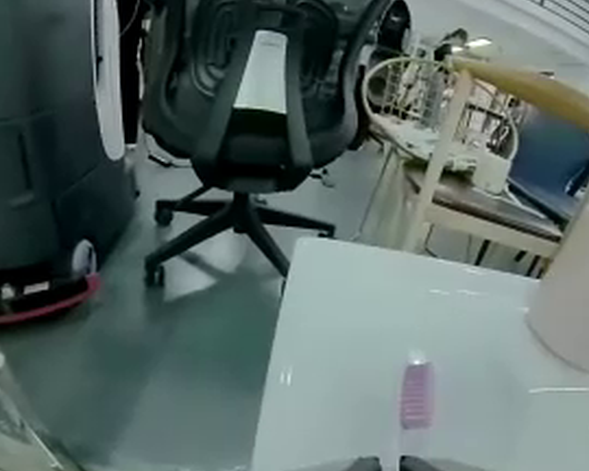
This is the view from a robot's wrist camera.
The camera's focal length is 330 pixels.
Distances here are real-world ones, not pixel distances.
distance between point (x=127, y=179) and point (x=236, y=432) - 0.940 m
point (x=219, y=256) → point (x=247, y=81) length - 0.597 m
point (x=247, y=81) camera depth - 0.666 m
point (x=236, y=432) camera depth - 0.582 m
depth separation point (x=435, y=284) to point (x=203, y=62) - 0.483 m
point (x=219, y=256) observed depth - 1.111 m
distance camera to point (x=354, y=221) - 1.515 m
